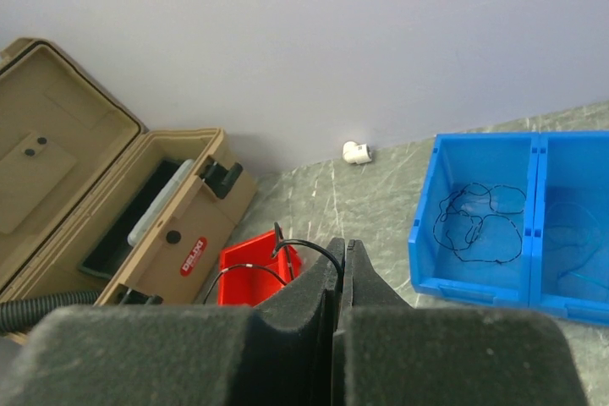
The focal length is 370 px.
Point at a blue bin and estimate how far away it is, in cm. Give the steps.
Location: (469, 238)
Edges: (466, 300), (477, 135)
Apparent size = sqrt((477 - 466)**2 + (300 - 135)**2) = 165 px
Actual size ~ 24.7 cm
Depth = focal length * actual size / apparent size = 370 * 24.7 / 165 = 55.4 cm
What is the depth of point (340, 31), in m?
0.601
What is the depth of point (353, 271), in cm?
10.3
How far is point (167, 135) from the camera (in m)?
0.774
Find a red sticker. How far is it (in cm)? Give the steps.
Location: (195, 254)
Edges: (183, 275), (205, 238)
Apparent size = sqrt((205 - 183)**2 + (275 - 238)**2) = 43 px
Actual size ~ 7.6 cm
Depth = focal length * actual size / apparent size = 370 * 7.6 / 43 = 65.4 cm
